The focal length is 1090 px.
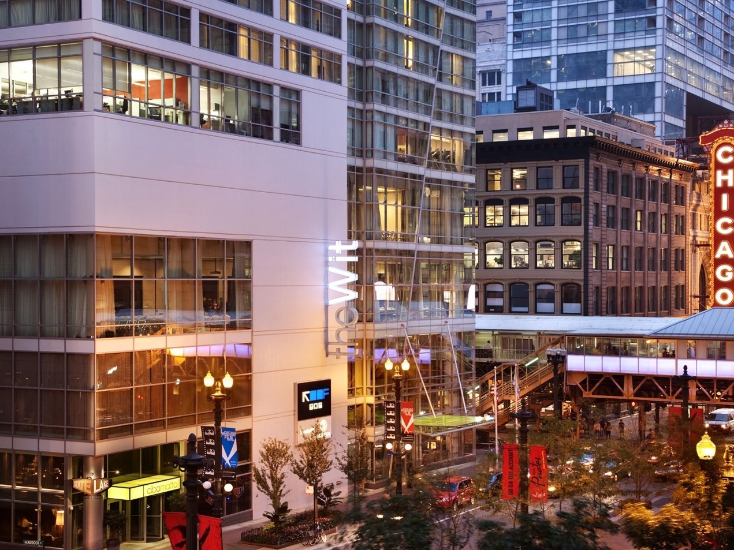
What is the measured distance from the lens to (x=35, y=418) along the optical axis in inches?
1614

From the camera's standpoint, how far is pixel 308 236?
50.7 metres

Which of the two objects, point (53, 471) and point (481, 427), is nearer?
point (53, 471)

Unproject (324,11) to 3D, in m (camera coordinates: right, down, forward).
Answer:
(-2.02, -12.64, 51.95)

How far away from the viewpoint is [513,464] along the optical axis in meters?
36.3

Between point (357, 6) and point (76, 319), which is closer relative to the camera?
point (76, 319)

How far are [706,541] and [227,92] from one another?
98.6 ft

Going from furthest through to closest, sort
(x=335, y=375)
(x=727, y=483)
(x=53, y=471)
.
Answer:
(x=335, y=375), (x=53, y=471), (x=727, y=483)

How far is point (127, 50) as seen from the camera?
4161cm

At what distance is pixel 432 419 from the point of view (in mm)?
58000

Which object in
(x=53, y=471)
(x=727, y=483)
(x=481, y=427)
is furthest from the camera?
(x=481, y=427)

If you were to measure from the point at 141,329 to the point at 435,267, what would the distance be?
23196 mm

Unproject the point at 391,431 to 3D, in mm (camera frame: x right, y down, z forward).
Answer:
(1180, 7440, 51605)

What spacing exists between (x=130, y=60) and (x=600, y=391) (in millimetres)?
40298

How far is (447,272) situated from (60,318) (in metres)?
27.1

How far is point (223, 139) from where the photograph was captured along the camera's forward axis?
45.8 m

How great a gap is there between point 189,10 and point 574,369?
3625 centimetres

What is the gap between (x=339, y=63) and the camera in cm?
5287

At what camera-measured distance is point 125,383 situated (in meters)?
41.1

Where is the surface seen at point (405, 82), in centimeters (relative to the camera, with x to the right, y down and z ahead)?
(209, -1059, 5958)

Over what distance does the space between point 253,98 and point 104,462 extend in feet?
55.9

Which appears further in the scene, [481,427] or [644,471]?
[481,427]

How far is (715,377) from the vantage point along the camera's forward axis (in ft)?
208
